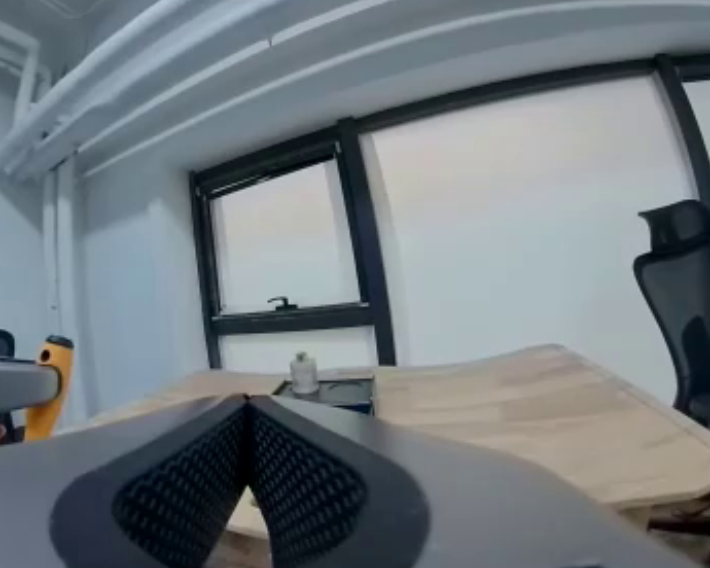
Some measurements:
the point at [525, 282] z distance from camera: 1.3 metres.
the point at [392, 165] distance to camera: 1.3 metres.
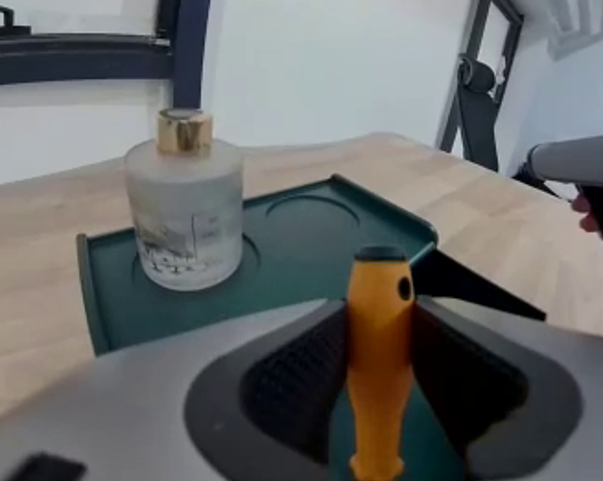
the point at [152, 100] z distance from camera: 0.7 metres.
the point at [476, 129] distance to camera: 0.9 metres.
